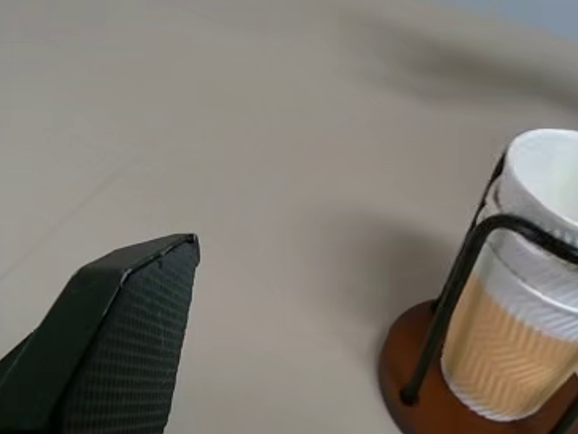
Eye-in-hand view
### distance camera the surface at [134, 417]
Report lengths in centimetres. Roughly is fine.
8

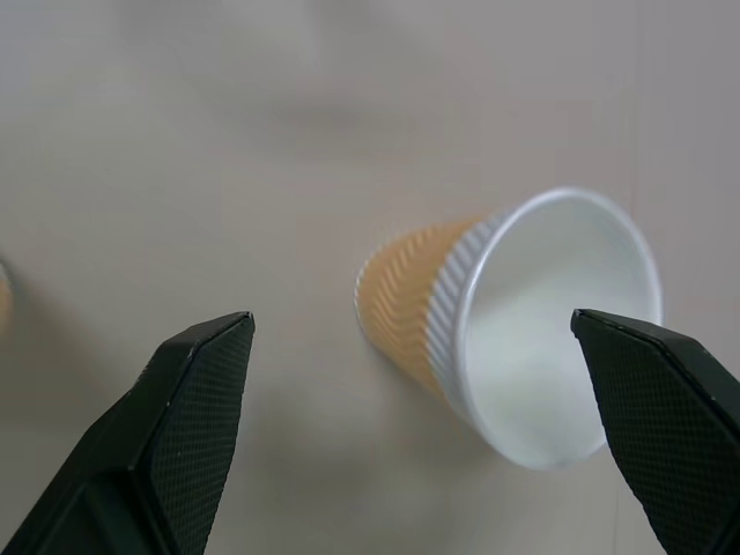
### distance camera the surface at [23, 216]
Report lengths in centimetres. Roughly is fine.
14

